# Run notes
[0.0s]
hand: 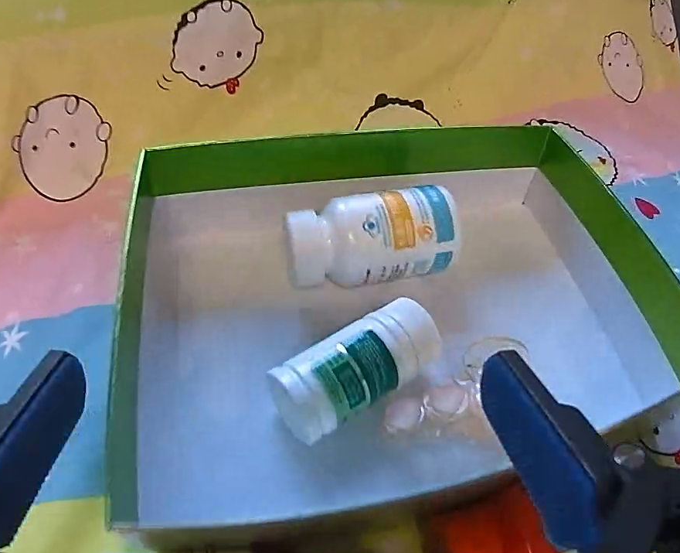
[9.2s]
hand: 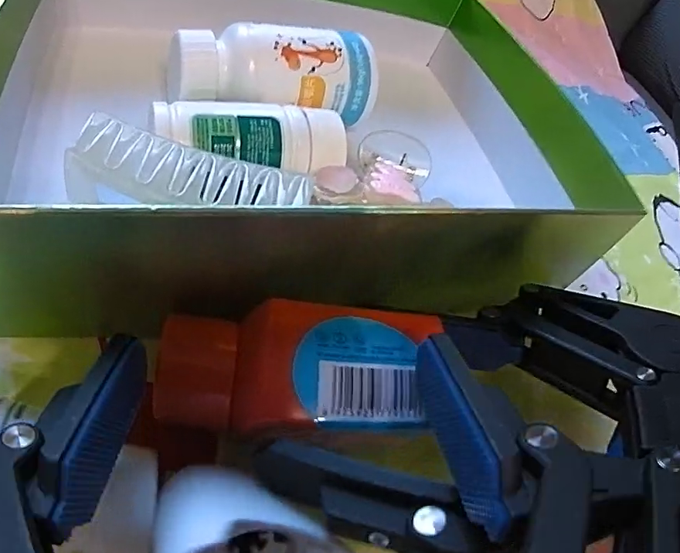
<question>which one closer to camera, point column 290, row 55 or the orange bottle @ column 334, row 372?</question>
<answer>the orange bottle @ column 334, row 372</answer>
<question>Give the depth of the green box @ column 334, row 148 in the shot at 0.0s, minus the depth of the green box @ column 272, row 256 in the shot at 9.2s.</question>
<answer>14.4 centimetres</answer>
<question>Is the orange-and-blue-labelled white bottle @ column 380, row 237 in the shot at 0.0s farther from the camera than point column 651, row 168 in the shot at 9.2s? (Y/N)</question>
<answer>N</answer>
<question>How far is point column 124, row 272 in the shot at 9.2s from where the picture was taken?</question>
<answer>11.8 centimetres</answer>
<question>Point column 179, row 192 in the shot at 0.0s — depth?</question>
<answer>26.7 centimetres</answer>
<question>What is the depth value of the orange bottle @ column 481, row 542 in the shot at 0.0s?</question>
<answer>15.7 centimetres</answer>
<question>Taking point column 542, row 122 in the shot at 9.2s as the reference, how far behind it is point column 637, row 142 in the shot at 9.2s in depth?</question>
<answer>18.6 centimetres</answer>
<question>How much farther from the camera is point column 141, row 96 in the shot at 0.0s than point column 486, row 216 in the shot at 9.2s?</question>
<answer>17.6 centimetres</answer>
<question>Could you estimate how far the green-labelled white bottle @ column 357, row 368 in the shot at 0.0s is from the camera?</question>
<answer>20.8 centimetres</answer>
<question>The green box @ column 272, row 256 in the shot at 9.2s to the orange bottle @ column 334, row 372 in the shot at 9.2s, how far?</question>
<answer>3.6 centimetres</answer>
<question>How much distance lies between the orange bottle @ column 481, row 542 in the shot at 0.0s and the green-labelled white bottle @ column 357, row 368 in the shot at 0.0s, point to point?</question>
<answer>9.4 centimetres</answer>
